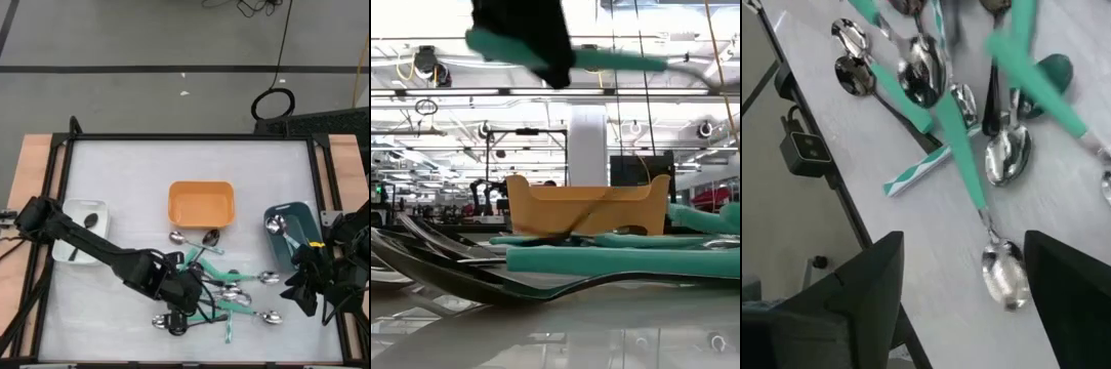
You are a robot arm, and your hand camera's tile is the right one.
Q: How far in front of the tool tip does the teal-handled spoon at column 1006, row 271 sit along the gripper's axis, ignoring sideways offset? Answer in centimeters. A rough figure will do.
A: Around 13 centimeters
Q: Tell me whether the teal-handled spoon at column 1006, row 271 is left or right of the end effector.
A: Right
